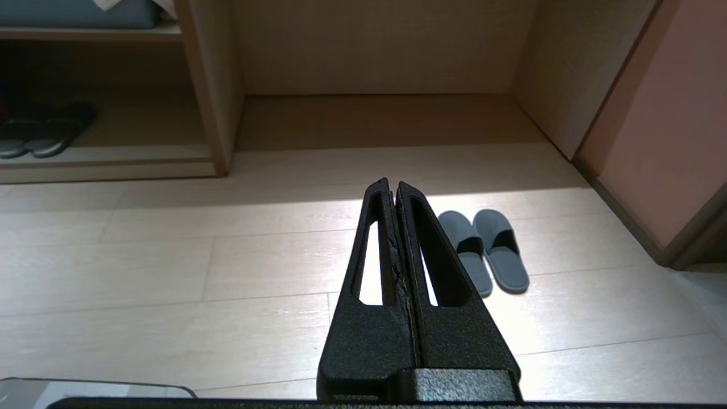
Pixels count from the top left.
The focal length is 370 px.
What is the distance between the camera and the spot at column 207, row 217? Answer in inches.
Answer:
Approx. 39.9 in.
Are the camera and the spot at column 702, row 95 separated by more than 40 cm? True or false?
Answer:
True.
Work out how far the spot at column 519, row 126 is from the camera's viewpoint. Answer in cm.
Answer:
Approx. 145.7 cm.
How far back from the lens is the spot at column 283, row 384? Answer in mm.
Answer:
Approx. 704 mm.
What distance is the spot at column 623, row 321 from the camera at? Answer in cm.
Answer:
Approx. 84.7 cm.
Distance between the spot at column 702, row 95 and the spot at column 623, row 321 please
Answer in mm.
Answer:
Approx. 567 mm.
